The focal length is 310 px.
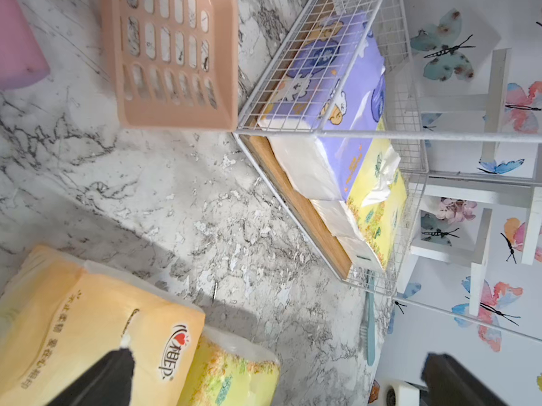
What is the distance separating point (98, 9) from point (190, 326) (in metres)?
0.17

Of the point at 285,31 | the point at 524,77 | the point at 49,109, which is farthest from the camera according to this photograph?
the point at 524,77

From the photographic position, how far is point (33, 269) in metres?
0.14

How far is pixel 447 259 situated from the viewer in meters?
0.69

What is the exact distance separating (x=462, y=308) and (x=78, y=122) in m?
0.83

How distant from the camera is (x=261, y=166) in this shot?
280 mm

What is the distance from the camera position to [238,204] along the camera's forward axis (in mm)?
275

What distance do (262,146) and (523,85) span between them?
1.977ft

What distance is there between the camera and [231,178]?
0.865ft

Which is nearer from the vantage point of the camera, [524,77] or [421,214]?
[524,77]

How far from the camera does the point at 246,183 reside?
28.0 cm

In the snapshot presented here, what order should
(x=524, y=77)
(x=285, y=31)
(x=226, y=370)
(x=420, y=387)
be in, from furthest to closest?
(x=524, y=77) > (x=285, y=31) > (x=420, y=387) > (x=226, y=370)

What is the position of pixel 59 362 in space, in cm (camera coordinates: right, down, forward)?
(-8.7, 6.1, 13.3)

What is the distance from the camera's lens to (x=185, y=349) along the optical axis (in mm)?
186

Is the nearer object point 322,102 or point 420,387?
point 322,102

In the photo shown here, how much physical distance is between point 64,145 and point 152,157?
5.0cm

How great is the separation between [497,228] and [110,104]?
34.67 inches

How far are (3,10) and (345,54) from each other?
205 mm

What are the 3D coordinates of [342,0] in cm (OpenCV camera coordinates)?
(6.8, -18.1, 29.1)

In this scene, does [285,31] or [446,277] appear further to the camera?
[446,277]

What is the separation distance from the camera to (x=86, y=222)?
0.18m

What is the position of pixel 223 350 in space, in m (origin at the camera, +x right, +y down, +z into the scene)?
(-0.030, 0.088, 0.206)

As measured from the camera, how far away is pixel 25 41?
129 mm
